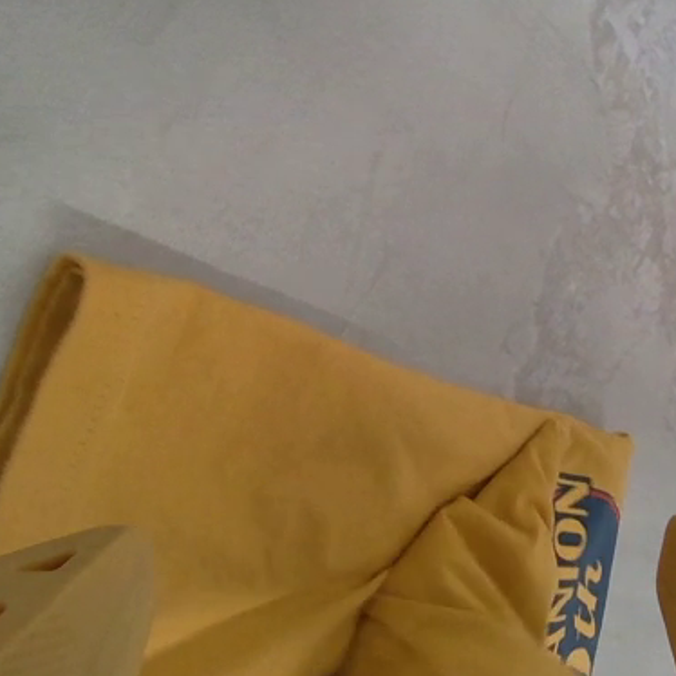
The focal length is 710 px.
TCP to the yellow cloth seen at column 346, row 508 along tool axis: 11.1cm
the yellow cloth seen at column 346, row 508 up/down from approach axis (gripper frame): 9.7cm down
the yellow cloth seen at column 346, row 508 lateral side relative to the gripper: left
